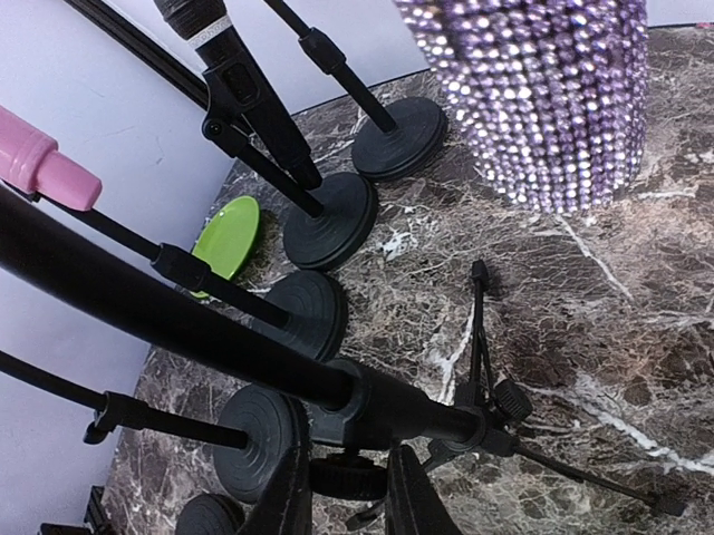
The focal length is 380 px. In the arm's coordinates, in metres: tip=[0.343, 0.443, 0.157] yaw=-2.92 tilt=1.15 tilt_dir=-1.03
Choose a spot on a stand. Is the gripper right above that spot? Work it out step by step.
Stand: at (403, 134)
Going straight down, the gripper lands at: (348, 462)
Error right in the picture ≈ -0.019 m (as if seen from straight overhead; perspective puts the point's pixel right of the landing spot)
Error up in the picture ≈ 0.296 m
Picture right, in the arm's axes = (cos(yaw), sin(yaw)) = (cos(-2.92), sin(-2.92)) = (-0.976, -0.220)
Picture up, in the arm's axes = (-sin(yaw), cos(yaw)) = (0.220, -0.976)
Move = error right * picture right + error up * picture up = -0.019 * (-0.976, -0.220) + 0.296 * (0.220, -0.976) = (0.084, -0.285) m
Target = tip + move = (0.343, 0.443) + (0.084, -0.285) = (0.427, 0.158) m
Length of the move = sqrt(0.084^2 + (-0.285)^2) = 0.297 m
Lined up (within 0.02 m)? 0.297 >= 0.02, so no
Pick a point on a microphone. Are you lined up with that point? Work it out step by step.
Microphone: at (202, 22)
Going straight down, the gripper lands at: (348, 462)
Error right in the picture ≈ -0.067 m
Error up in the picture ≈ 0.255 m
Picture right, in the arm's axes = (cos(yaw), sin(yaw)) = (cos(-2.92), sin(-2.92)) = (-0.976, -0.220)
Picture up, in the arm's axes = (-sin(yaw), cos(yaw)) = (0.220, -0.976)
Move = error right * picture right + error up * picture up = -0.067 * (-0.976, -0.220) + 0.255 * (0.220, -0.976) = (0.121, -0.234) m
Target = tip + move = (0.343, 0.443) + (0.121, -0.234) = (0.464, 0.209) m
Length of the move = sqrt(0.121^2 + (-0.234)^2) = 0.263 m
Lined up (within 0.02 m)? 0.263 >= 0.02, so no
